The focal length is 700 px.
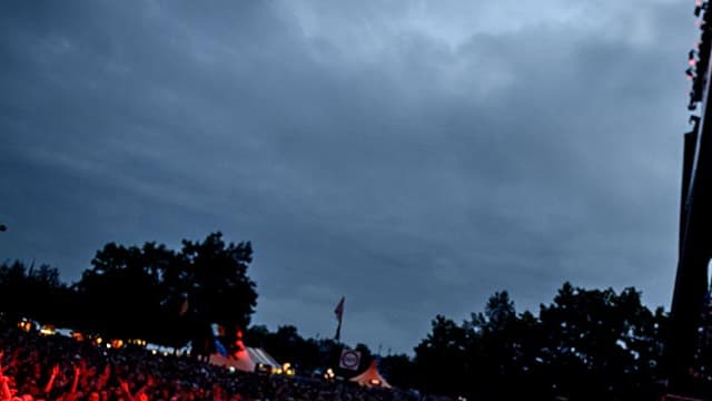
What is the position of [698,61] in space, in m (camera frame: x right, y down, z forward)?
(5.41, -2.19, 11.01)

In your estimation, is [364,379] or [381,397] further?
[364,379]

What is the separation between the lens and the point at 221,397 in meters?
17.2

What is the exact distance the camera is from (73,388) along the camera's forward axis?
816 centimetres

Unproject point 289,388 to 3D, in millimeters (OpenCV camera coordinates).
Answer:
(-2886, 8174, 30359)

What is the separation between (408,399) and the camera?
45.6 metres

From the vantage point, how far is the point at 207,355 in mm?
48188

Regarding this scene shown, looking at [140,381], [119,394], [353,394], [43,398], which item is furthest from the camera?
[353,394]

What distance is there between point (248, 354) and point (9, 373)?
50038 mm

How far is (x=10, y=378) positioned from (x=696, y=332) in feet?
32.7

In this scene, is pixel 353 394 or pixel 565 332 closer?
pixel 353 394

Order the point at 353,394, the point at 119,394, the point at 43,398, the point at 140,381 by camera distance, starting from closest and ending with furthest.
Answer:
the point at 43,398
the point at 119,394
the point at 140,381
the point at 353,394

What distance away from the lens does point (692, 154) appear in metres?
12.0

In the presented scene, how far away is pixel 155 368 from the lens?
25.4m

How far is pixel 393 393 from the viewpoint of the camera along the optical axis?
45844mm

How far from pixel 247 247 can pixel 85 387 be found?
63.2 meters

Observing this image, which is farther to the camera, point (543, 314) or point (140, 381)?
point (543, 314)

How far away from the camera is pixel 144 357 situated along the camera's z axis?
94.8ft

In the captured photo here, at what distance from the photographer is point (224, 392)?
66.1 ft

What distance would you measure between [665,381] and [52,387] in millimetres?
10872

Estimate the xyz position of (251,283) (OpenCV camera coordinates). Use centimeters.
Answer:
(-1078, 859, 7212)

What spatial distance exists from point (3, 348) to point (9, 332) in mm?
7414

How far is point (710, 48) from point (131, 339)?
167ft
